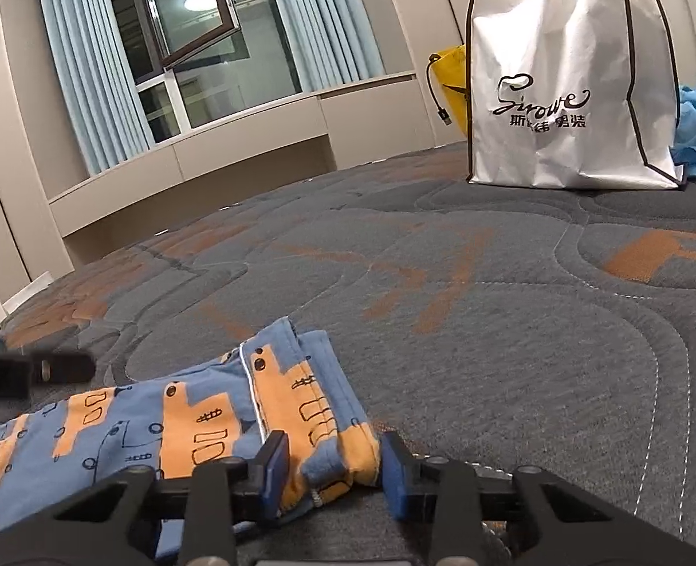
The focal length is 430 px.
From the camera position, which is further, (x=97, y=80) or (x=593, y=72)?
(x=97, y=80)

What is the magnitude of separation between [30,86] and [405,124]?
6.380 ft

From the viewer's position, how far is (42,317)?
0.711 metres

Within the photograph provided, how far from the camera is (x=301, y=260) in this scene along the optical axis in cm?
47.8

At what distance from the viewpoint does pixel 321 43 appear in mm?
2047

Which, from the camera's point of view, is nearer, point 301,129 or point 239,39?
point 301,129

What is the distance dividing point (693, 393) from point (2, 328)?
1247 millimetres

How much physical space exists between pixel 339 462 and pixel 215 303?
1.020 ft

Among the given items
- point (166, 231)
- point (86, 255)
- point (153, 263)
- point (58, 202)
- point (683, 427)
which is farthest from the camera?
point (86, 255)

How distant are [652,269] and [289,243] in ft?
1.477

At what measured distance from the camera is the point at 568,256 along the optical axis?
303 millimetres

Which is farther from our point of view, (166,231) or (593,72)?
(166,231)

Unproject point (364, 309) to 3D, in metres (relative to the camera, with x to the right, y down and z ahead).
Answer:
(0.012, 0.018, 0.299)

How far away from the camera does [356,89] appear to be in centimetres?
176.1

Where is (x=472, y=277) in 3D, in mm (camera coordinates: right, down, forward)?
(93, -6, 308)

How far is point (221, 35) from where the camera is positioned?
1.899 m

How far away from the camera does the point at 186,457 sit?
6.81 inches

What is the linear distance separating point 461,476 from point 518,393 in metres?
0.096

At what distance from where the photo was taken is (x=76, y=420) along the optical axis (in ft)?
0.734

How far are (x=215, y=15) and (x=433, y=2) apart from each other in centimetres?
132.5

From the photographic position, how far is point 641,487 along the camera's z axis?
106mm

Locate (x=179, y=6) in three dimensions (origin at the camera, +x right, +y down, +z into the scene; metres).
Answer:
(-1.012, -1.773, 2.089)

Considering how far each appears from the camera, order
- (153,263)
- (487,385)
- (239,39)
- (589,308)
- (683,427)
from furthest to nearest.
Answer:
(239,39), (153,263), (589,308), (487,385), (683,427)
